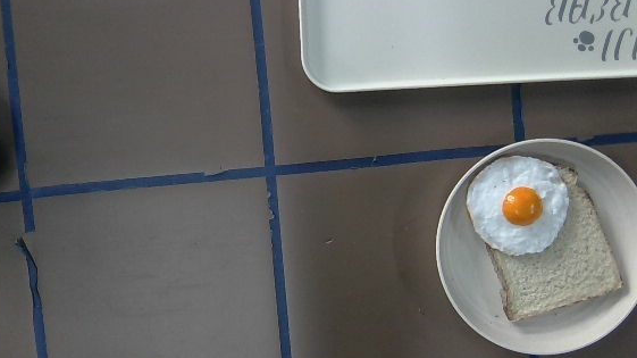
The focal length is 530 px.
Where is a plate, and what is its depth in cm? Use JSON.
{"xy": [570, 329], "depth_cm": 49.2}
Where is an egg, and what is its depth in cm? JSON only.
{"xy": [517, 201], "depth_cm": 46.8}
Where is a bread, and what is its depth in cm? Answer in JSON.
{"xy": [575, 269], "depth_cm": 48.5}
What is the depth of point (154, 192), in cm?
51.0
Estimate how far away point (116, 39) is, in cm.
50.5
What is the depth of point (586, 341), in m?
0.481
